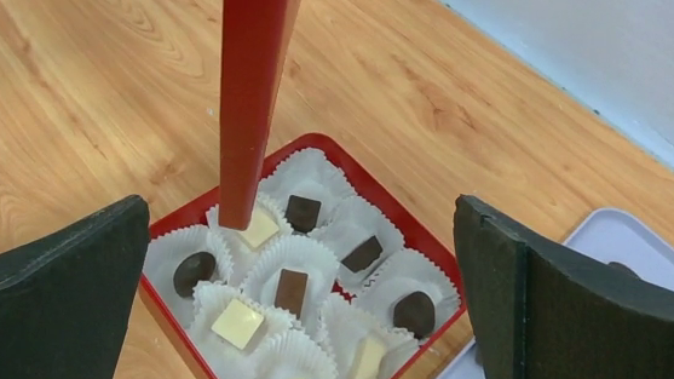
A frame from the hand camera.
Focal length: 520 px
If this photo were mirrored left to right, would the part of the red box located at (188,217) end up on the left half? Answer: no
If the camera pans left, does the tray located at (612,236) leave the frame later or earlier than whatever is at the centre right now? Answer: earlier
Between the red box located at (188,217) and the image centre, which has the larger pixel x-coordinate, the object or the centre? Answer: the centre
